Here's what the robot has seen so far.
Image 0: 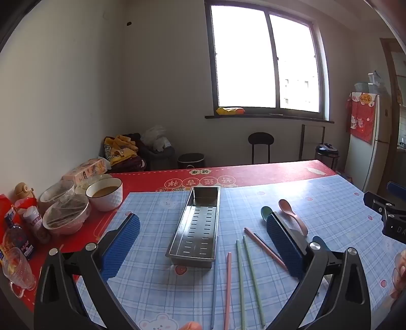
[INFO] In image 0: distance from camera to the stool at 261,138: 1.3 m.
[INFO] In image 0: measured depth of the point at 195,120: 1.4 m.
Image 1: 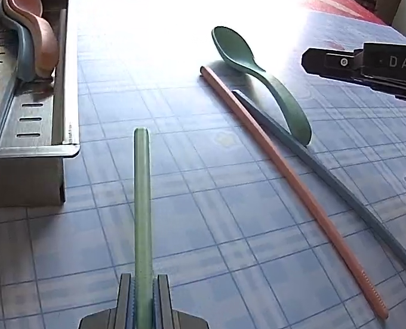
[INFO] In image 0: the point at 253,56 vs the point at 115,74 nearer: The point at 115,74.
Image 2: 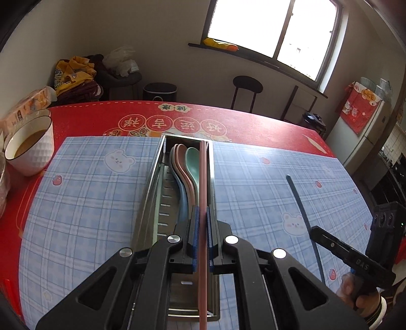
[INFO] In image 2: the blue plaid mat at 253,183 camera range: 0.3 m.
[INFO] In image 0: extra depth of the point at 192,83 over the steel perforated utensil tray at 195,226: 0.8 m.
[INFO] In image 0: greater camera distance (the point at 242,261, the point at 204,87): The point at 204,87.
